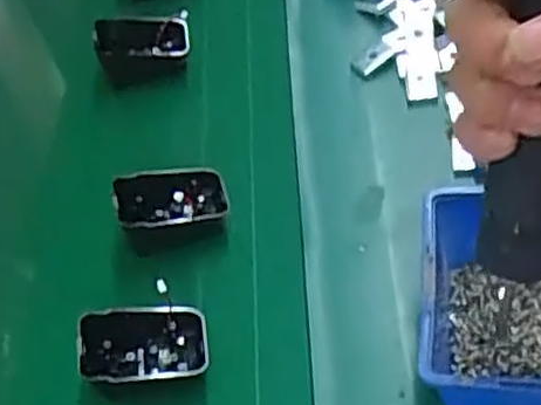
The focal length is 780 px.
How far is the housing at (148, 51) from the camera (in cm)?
59.1
